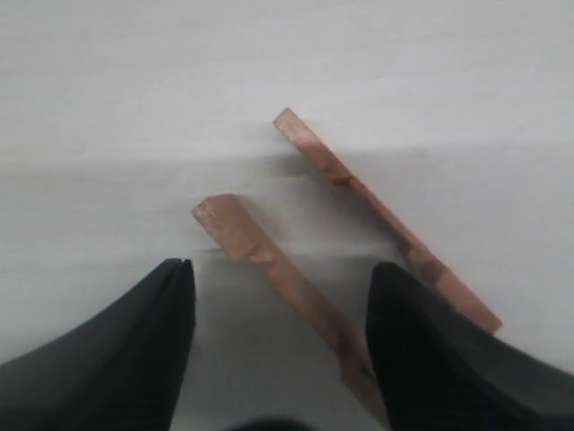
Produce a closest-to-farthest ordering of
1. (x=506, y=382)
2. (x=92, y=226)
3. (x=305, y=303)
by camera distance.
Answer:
(x=506, y=382) < (x=305, y=303) < (x=92, y=226)

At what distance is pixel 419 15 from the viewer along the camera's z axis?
4.94 inches

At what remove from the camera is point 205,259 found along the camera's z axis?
0.441ft

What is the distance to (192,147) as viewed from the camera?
13.4cm

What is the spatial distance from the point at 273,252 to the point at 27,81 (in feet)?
0.308

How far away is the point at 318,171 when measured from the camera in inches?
5.11

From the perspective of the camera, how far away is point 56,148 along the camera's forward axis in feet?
0.454

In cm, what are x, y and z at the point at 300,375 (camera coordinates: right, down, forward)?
(0.4, 5.4, 13.2)

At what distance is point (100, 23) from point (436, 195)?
0.370 ft

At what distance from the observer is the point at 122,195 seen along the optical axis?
137 mm

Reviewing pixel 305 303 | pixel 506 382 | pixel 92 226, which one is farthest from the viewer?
pixel 92 226

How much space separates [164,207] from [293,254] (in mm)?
42

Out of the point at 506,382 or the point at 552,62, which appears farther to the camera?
the point at 552,62

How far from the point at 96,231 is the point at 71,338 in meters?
0.067

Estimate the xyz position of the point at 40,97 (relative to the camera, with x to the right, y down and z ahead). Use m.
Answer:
(-0.076, -0.030, 0.138)

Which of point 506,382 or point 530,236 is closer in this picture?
point 506,382

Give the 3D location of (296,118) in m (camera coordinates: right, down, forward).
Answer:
(0.003, -0.021, 0.121)

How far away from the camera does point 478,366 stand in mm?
68

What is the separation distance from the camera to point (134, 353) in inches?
2.98

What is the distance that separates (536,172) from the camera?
0.123 metres

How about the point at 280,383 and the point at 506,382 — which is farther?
the point at 280,383

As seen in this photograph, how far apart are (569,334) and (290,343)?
7.8cm
